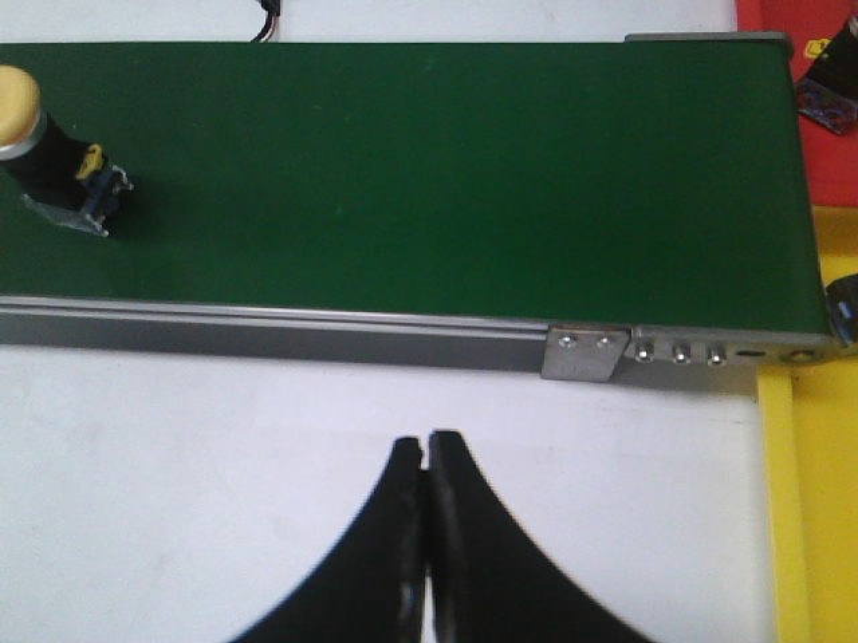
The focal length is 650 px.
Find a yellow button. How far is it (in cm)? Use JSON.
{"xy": [19, 90], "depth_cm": 24.4}
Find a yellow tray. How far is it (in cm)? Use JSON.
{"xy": [809, 402], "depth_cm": 31.1}
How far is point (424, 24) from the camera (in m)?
0.424
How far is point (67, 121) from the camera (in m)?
0.335
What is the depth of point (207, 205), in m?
0.308
